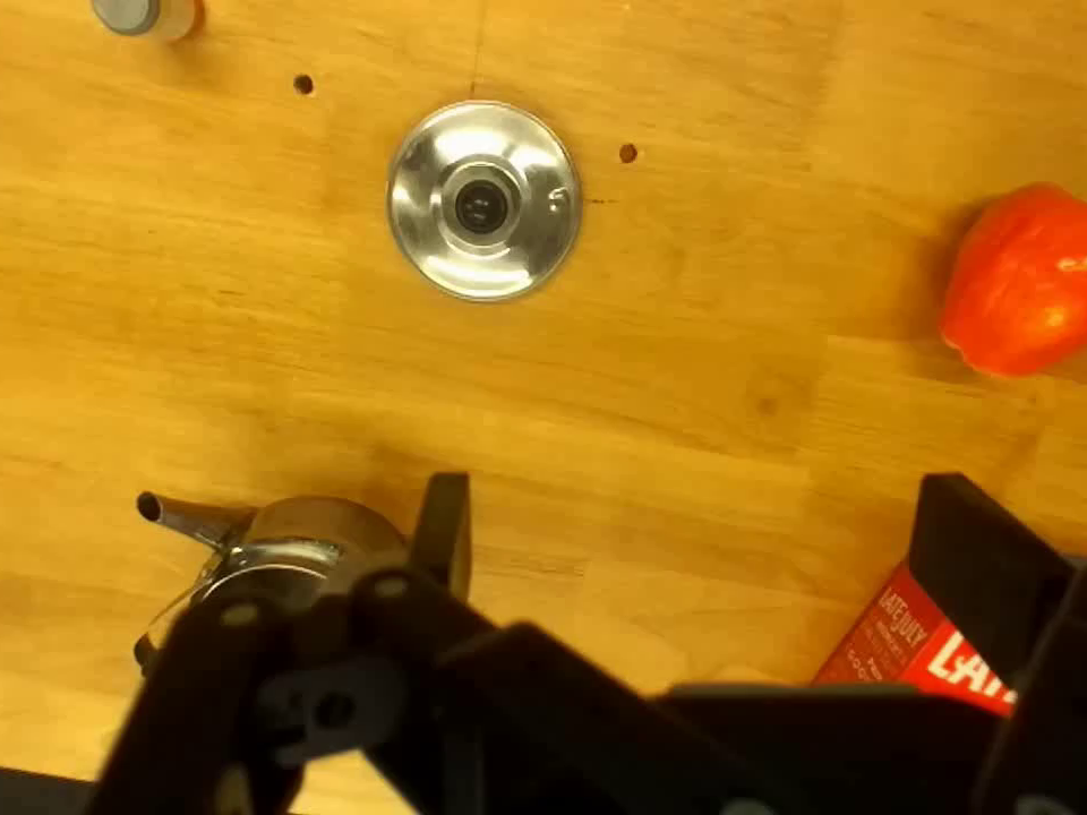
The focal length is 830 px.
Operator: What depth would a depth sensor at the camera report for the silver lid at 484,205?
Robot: Around 390 millimeters
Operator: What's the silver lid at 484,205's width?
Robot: Around 92 millimeters
